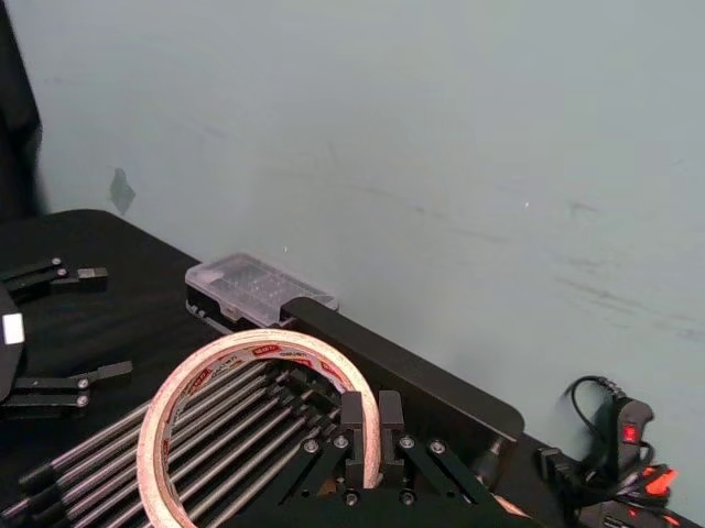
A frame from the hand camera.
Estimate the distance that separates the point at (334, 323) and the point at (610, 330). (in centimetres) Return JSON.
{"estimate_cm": 21.8}

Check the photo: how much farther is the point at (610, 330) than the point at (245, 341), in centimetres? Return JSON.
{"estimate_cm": 14.2}

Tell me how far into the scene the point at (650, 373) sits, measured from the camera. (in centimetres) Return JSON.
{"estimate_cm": 32.4}

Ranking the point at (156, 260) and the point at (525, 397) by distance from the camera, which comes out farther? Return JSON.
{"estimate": "point at (156, 260)"}

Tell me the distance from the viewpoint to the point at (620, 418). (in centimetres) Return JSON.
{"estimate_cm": 32.0}

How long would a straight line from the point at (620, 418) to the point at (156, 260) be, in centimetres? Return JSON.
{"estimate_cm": 56.9}

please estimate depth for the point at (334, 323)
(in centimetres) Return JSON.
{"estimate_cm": 37.1}

